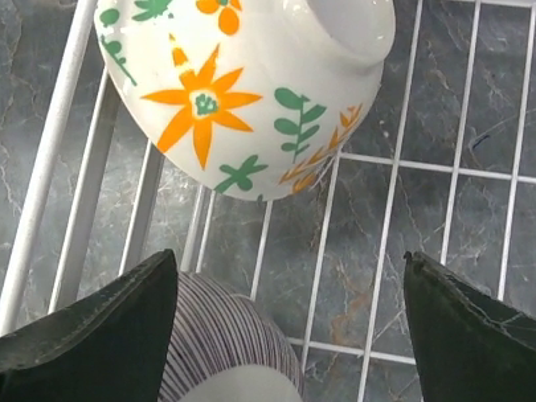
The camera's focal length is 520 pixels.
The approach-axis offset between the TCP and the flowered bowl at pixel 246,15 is 2 inches.
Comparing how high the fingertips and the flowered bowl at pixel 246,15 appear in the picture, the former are lower.
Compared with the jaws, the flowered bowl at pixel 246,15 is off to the left.
